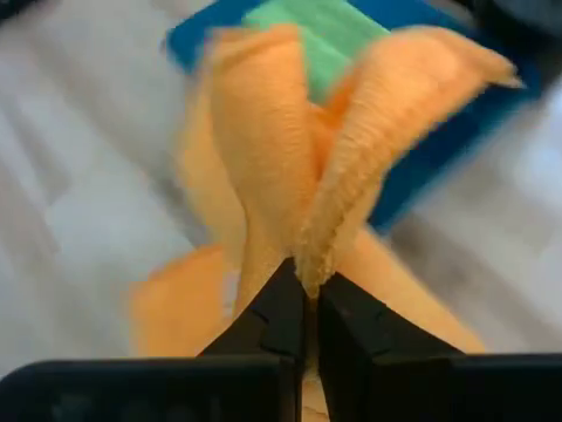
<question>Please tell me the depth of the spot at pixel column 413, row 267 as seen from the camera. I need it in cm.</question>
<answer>29.3</answer>
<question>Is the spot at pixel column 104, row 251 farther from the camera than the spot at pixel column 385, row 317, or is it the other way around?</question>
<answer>spot at pixel column 104, row 251</answer>
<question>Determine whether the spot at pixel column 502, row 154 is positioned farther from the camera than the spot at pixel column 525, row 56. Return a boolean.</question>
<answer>true</answer>
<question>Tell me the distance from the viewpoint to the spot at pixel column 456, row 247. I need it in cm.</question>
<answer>29.5</answer>
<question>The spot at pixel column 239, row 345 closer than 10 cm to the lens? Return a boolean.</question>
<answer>true</answer>
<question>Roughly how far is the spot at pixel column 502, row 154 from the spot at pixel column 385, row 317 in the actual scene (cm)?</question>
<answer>30.9</answer>
